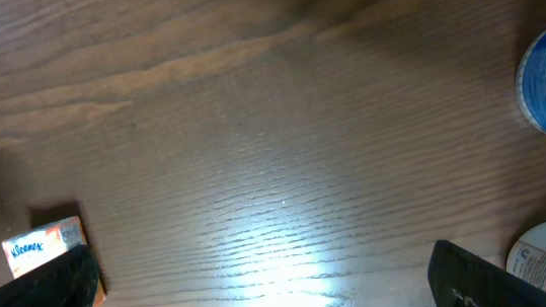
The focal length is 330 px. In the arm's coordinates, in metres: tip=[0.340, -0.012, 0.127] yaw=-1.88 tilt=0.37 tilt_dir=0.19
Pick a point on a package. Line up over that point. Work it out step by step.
Package: at (39, 245)
Where the gripper would land: (294, 183)
Gap right in the image ~ -0.186 m
Gap up in the image ~ -0.051 m
Image right, in the arm's axes = (cos(yaw), sin(yaw)) = (cos(-1.88), sin(-1.88)) = (-0.304, -0.953)
Image up, in the arm's axes = (-sin(yaw), cos(yaw)) = (0.953, -0.304)
Move = gap right * image right + gap up * image up = -0.186 * (-0.304, -0.953) + (-0.051) * (0.953, -0.304) = (0.008, 0.193) m
New position = tip + move = (0.340, -0.012) + (0.008, 0.193) = (0.348, 0.181) m
Distance to move = sqrt(0.008**2 + 0.193**2) = 0.193 m
Lined up before the move (within 0.02 m)? 0.193 >= 0.02, so no
